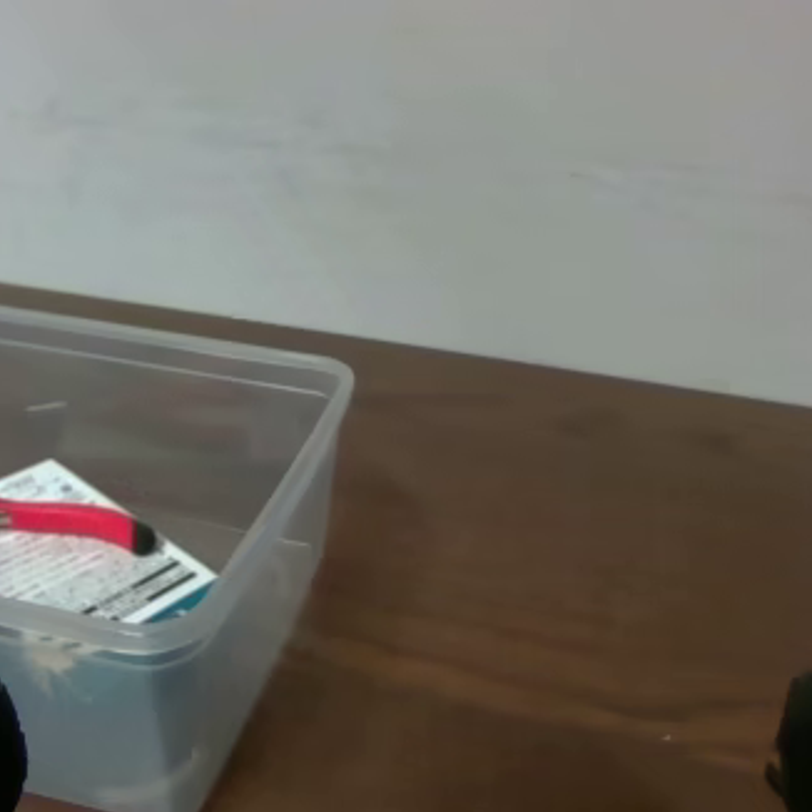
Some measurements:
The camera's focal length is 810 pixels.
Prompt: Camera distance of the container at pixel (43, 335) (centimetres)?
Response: 38.3

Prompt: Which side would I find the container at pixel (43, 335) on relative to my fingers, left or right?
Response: left

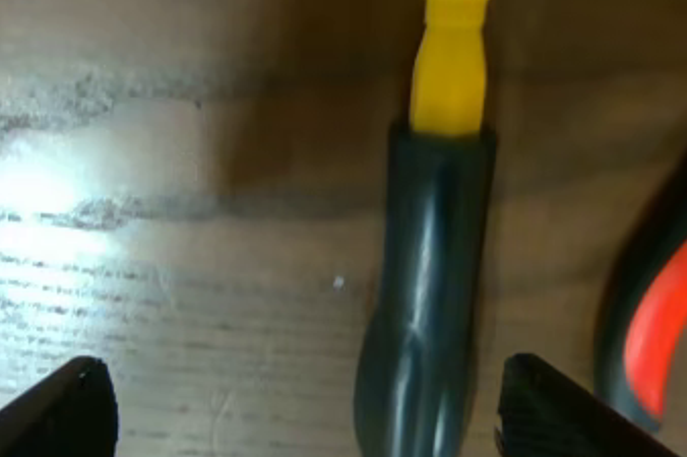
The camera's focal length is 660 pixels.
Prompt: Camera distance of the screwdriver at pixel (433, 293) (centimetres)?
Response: 11.3

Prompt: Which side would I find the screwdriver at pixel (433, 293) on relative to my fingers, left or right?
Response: right

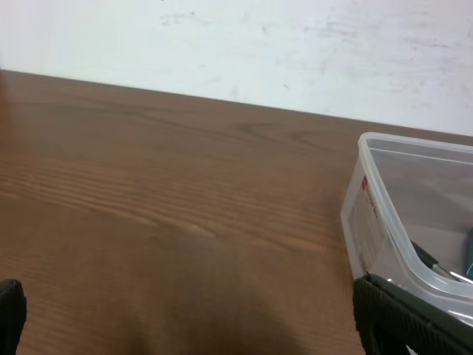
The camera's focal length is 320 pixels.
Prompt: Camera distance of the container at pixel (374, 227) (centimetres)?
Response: 25.1

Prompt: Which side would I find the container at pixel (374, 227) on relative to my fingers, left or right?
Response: right

